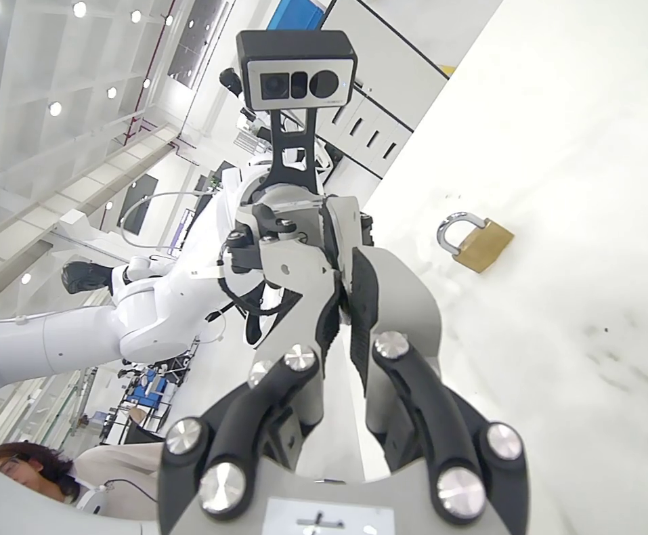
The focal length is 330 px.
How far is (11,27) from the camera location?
263.6 cm

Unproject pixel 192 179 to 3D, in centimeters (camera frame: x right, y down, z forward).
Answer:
(-214.1, -150.4, 544.2)

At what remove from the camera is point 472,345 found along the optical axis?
246 millimetres

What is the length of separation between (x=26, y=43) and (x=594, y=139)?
4.498 metres

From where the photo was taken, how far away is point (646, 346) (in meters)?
0.149

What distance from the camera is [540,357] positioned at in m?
0.196

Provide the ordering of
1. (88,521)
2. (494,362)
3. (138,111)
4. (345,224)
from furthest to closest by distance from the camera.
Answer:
(138,111) → (88,521) → (494,362) → (345,224)

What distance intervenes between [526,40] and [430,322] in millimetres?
381

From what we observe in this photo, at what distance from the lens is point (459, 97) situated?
15.86 inches

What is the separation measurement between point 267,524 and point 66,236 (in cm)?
503.7

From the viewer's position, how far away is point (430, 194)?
0.380m

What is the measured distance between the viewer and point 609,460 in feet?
0.475

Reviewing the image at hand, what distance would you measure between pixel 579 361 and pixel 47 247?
520.8cm

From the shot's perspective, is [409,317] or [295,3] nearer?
[409,317]

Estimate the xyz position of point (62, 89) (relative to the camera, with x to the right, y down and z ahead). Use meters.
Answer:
(-3.012, -2.071, 3.639)

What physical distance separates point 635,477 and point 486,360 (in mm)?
103

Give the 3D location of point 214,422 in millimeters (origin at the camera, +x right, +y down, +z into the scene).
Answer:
(-25, 35, 74)

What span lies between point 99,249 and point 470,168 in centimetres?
474.6

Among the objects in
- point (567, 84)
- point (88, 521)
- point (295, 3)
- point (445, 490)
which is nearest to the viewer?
point (445, 490)

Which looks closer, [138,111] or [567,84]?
[567,84]

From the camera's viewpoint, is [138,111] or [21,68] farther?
[138,111]

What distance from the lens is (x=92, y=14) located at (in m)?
3.457

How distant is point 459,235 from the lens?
30.6cm
